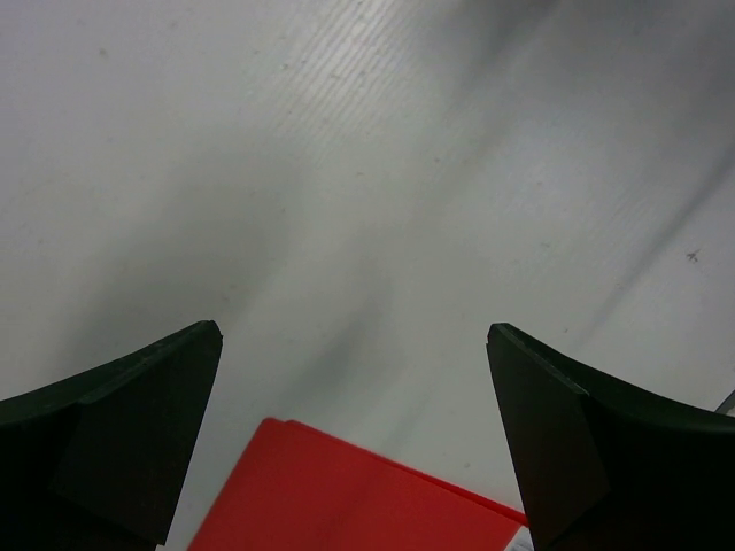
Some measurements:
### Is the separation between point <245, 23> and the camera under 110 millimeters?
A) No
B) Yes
A

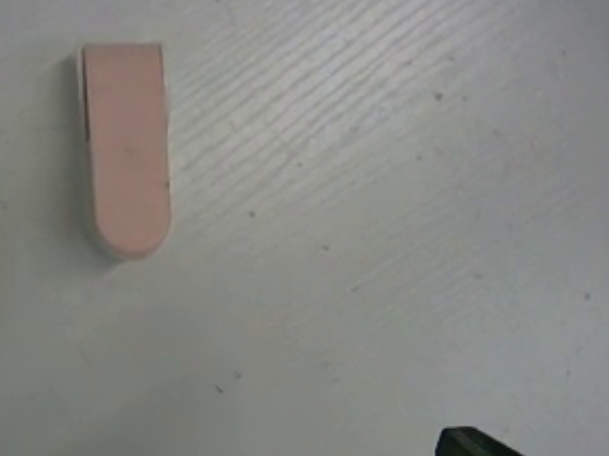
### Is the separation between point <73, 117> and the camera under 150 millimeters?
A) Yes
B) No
B

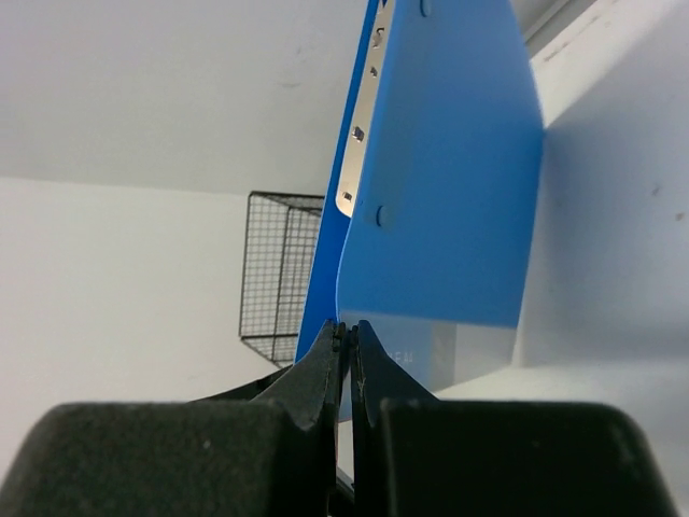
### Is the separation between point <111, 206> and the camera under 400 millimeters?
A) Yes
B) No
B

